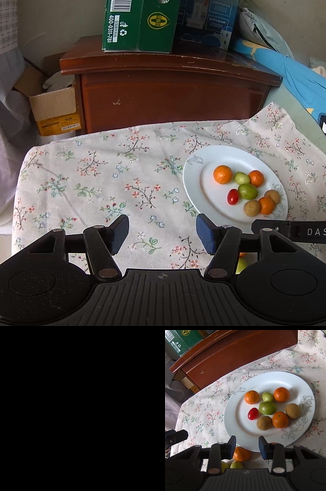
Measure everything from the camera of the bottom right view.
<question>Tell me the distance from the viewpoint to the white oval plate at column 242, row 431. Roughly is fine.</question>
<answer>22cm.</answer>
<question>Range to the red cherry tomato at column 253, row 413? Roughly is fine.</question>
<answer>22cm.</answer>
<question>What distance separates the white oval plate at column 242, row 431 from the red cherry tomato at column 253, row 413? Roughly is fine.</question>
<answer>4cm.</answer>
